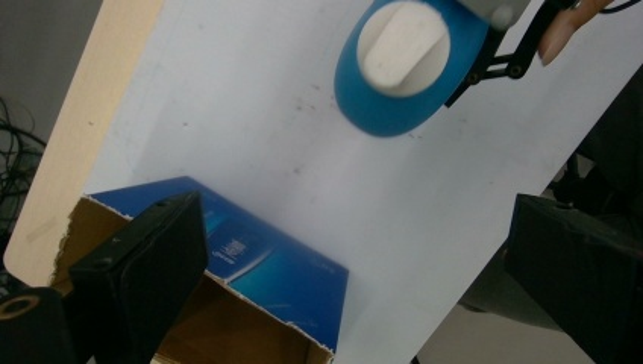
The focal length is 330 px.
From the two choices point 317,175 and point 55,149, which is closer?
point 317,175

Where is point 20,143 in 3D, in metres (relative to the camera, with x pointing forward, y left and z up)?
(1.288, 1.186, 0.153)

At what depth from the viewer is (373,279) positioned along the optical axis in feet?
1.371

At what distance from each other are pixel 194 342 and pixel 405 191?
0.920 ft

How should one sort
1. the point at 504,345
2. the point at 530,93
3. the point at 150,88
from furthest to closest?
1. the point at 504,345
2. the point at 150,88
3. the point at 530,93

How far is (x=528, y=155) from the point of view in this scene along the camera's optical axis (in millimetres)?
373

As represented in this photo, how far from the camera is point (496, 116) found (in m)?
0.371

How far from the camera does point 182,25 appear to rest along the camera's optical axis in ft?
1.320

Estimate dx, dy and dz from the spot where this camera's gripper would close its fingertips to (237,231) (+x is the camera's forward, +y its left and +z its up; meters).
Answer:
(0.250, 0.102, -0.048)

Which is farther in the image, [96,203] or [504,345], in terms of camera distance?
[504,345]

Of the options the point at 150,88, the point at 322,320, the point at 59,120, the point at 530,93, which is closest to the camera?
the point at 322,320

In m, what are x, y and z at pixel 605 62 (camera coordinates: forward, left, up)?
(0.349, -0.306, 0.127)

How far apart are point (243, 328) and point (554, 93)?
43.6 centimetres

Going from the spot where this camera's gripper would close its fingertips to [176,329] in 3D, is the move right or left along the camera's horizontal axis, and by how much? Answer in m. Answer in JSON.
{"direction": "left", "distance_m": 0.154}

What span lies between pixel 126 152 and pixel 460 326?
119.6 centimetres

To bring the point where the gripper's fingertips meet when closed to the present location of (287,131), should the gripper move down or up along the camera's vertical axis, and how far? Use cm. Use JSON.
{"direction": "up", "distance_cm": 6.9}

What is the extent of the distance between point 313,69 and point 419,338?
0.365 meters

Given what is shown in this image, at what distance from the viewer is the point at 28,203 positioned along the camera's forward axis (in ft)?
1.600

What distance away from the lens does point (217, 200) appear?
40.7 centimetres

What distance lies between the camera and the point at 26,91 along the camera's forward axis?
1.259m

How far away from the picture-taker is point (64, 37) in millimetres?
1201

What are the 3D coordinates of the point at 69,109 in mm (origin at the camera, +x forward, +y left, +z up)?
(458, 353, 101)

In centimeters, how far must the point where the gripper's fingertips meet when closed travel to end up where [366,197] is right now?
29.5

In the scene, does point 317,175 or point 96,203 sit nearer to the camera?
point 96,203

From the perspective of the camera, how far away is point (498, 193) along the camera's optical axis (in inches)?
15.08

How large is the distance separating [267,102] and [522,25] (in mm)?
298

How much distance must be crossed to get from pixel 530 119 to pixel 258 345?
39.5cm
